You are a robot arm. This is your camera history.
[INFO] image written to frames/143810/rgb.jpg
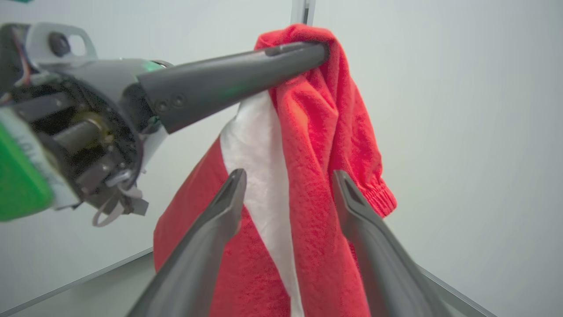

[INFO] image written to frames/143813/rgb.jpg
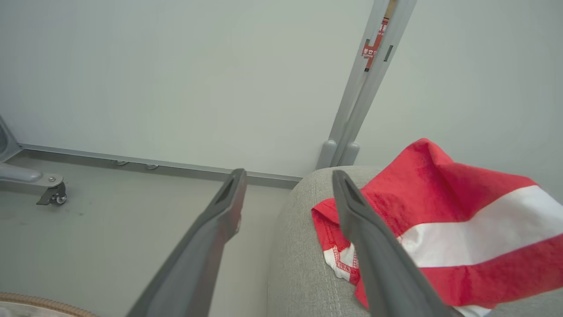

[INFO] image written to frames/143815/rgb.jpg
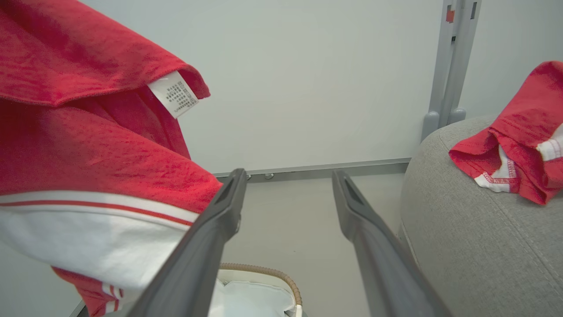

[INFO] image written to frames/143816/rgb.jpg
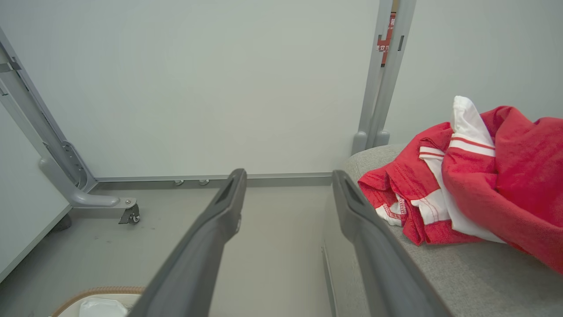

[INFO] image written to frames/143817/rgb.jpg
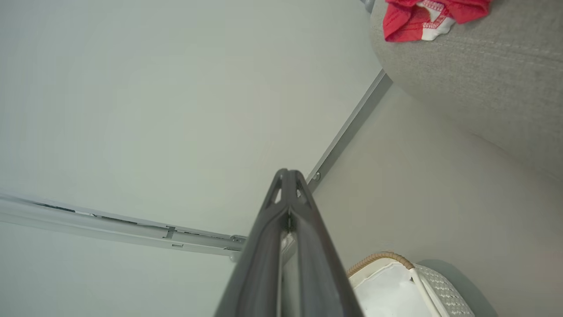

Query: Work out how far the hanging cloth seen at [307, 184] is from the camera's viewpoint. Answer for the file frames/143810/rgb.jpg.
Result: Around 4.4 inches.
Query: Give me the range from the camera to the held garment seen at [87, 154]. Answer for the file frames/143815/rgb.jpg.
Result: I'd estimate 5.7 inches.
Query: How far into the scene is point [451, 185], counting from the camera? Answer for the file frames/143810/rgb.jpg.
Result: Looks like 20.5 inches.
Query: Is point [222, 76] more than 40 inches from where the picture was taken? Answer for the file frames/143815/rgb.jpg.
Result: No.
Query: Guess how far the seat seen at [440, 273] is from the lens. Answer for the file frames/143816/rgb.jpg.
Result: The seat seen at [440, 273] sits about 8.2 inches away.
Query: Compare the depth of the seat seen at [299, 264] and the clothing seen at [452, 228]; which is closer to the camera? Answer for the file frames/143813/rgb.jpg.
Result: The closer one is the clothing.
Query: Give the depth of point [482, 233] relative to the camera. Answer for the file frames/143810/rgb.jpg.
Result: Close to 19.5 inches.
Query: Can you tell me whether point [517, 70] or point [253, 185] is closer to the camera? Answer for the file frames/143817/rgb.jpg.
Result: Going with point [517, 70].
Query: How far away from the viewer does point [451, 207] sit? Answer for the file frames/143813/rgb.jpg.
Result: It's roughly 7.7 inches from the lens.
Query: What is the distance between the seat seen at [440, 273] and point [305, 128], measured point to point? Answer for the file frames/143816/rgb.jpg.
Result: About 19.9 inches, straight-line.
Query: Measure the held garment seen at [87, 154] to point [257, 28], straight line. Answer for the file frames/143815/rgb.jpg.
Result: Estimated: 21.1 inches.
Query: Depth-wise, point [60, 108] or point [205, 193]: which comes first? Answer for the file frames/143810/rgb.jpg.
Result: The closer one is point [60, 108].
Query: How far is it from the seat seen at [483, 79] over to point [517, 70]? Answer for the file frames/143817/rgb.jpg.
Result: roughly 1.2 inches
